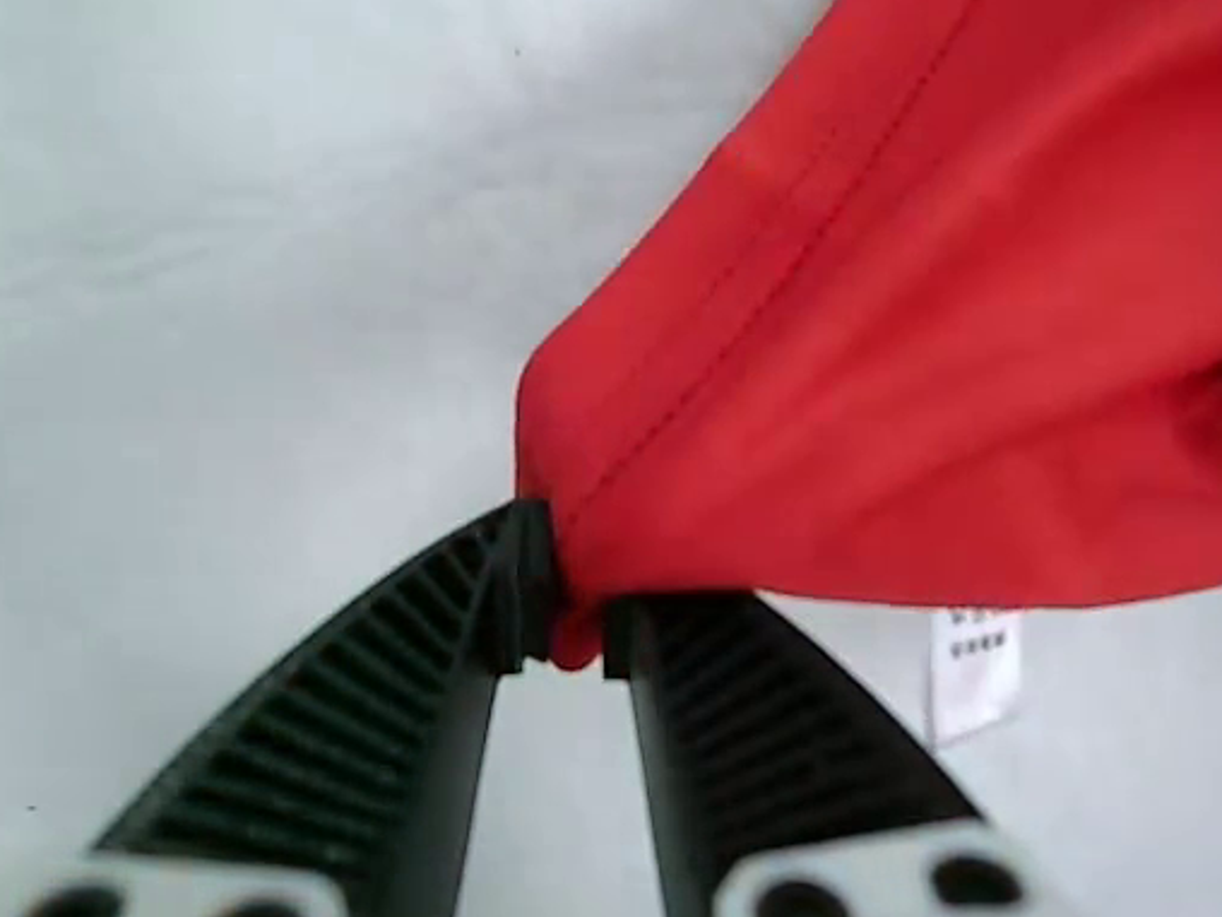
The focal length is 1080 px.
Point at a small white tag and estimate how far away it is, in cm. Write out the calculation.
Location: (975, 646)
Opposite edges: (929, 677), (1021, 677)
Size in the image = 1021 - 929 = 92 px
Real size ~ 1.6 cm
Depth = focal length * real size / size in the image = 1080 * 1.6 / 92 = 18.8 cm
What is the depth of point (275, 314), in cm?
22.4
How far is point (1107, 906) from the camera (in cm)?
20.5
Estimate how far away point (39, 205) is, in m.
0.23
